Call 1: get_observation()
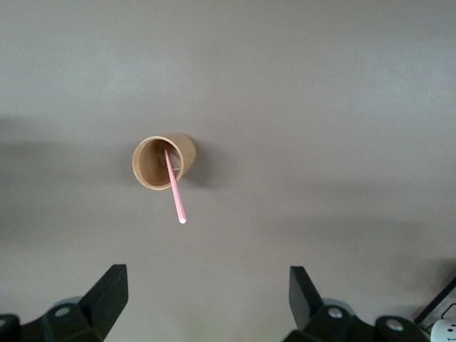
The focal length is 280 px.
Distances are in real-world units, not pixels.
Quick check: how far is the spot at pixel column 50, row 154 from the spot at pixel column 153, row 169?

0.238 meters.

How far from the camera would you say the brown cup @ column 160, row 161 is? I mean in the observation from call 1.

0.520 meters.

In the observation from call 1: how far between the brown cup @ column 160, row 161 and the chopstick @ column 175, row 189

0.137 meters.

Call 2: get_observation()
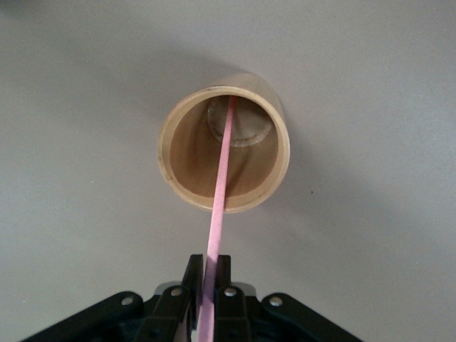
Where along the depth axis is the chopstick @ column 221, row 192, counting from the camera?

0.180 meters.

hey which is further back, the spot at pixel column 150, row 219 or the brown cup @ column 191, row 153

The spot at pixel column 150, row 219.

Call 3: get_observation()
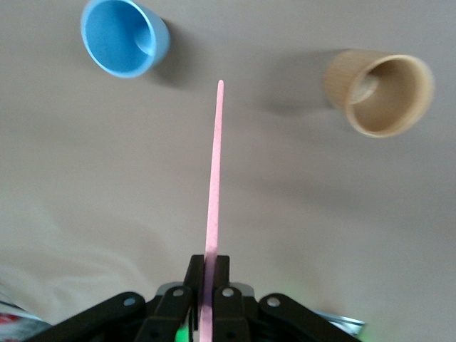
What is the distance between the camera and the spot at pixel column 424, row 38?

0.358 meters.

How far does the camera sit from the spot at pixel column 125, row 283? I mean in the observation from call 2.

0.395 meters.

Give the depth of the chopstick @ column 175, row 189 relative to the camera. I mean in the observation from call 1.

0.402 meters.

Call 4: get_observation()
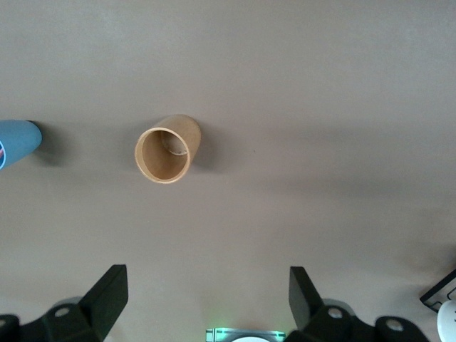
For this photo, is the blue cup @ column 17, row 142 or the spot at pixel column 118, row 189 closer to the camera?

The blue cup @ column 17, row 142.

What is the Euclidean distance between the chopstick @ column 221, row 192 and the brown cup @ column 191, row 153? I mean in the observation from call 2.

0.054 meters.

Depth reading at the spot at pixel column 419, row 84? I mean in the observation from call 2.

0.249 meters.

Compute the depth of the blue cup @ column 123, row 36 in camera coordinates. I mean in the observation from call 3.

0.362 meters.

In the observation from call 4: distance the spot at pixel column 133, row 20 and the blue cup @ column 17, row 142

0.272 meters.

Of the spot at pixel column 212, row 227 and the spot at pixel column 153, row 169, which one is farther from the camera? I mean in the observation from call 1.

The spot at pixel column 212, row 227.

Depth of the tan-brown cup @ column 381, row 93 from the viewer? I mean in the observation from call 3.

0.367 meters.

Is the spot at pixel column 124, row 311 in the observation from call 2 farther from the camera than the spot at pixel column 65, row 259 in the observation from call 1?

No.

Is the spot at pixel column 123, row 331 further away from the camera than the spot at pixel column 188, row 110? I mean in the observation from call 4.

Yes.

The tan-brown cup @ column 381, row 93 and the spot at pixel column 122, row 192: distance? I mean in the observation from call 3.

0.446 meters.

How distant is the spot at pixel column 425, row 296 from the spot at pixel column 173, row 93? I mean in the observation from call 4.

0.691 meters.

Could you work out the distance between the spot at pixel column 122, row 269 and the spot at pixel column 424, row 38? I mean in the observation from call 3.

0.669 meters.

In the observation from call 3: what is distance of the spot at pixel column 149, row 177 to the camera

0.486 meters.

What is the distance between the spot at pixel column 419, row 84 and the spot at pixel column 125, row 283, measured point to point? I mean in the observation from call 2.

0.428 meters.

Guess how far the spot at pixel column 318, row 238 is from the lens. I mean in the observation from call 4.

0.575 meters.

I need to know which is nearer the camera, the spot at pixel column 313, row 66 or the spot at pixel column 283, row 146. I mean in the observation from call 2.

The spot at pixel column 283, row 146.

